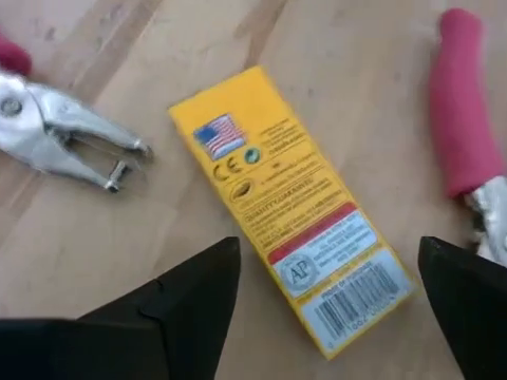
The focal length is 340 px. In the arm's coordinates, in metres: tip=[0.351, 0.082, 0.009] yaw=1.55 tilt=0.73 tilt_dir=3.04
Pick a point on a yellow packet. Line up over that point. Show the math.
Yellow packet: at (295, 215)
Where the gripper would land: (329, 248)
Offset right in the image ≈ -0.011 m
Offset up in the image ≈ 0.010 m
Image right, in the arm's axes = (cos(yaw), sin(yaw)) = (cos(1.55), sin(1.55)) = (0.021, 1.000)
Image up, in the arm's axes = (-sin(yaw), cos(yaw)) = (-1.000, 0.021)
Move = offset right × image right + offset up × image up = -0.011 × (0.021, 1.000) + 0.010 × (-1.000, 0.021) = (-0.010, -0.011) m
New position = tip + move = (0.351, 0.082) + (-0.010, -0.011) = (0.341, 0.071) m
Length of the move = √((-0.010)² + (-0.011)²) = 0.015 m
Lined up to begin with (within 0.02 m)? 0.015 < 0.02, so yes
